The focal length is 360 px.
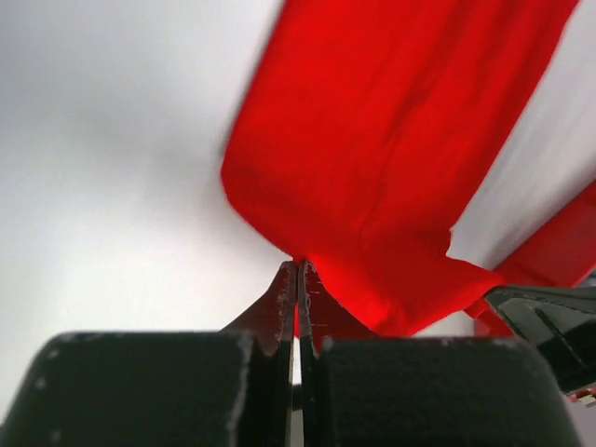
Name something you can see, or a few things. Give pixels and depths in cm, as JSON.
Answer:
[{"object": "red cloth", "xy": [391, 140], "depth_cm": 24.2}]

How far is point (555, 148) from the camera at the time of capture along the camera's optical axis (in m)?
0.38

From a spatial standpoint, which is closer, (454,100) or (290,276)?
(290,276)

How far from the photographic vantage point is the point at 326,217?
235 millimetres

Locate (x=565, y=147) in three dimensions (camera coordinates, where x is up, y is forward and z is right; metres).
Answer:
(0.080, 0.394, 0.289)

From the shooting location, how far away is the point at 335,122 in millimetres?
214

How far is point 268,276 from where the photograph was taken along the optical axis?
250 mm

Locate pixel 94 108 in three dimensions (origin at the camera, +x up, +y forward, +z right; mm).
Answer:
(47, 151, -86)

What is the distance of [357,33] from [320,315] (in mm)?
161

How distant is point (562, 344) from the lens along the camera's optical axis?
271 millimetres

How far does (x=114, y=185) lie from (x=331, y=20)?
133mm

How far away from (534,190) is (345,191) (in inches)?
11.09

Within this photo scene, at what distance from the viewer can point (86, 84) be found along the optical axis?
0.477 ft

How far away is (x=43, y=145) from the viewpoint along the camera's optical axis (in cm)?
14.8

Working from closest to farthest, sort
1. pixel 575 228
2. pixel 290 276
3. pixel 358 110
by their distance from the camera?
pixel 290 276 < pixel 358 110 < pixel 575 228

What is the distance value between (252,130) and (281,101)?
0.070ft

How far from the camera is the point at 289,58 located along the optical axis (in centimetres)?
18.0

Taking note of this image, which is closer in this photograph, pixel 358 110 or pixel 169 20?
pixel 169 20
